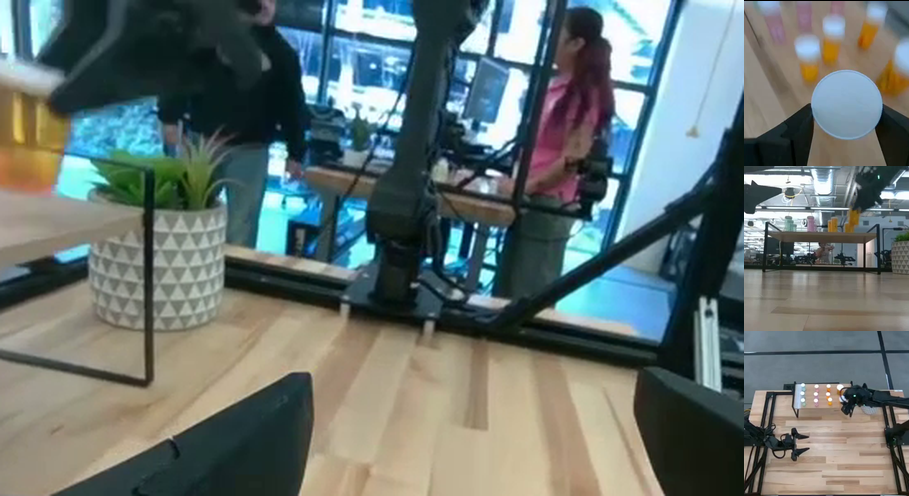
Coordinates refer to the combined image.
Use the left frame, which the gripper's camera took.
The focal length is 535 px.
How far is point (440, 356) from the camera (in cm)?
60.6
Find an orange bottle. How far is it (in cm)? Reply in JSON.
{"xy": [20, 122], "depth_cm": 28.5}
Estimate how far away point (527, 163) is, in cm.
193.8
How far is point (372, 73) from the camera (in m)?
3.618
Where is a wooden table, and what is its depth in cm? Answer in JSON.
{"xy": [437, 445], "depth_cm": 43.7}
